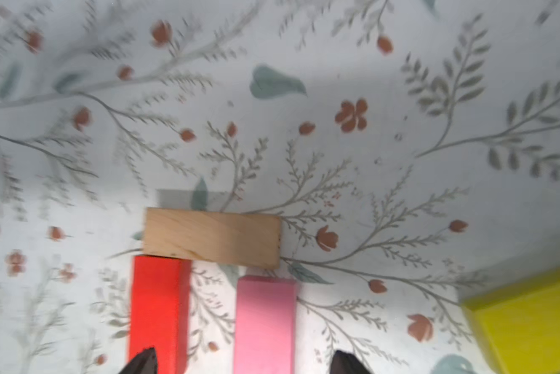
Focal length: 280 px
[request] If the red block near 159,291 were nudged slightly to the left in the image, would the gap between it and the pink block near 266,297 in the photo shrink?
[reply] no
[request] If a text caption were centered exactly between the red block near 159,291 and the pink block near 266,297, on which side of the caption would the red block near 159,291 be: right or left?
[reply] left
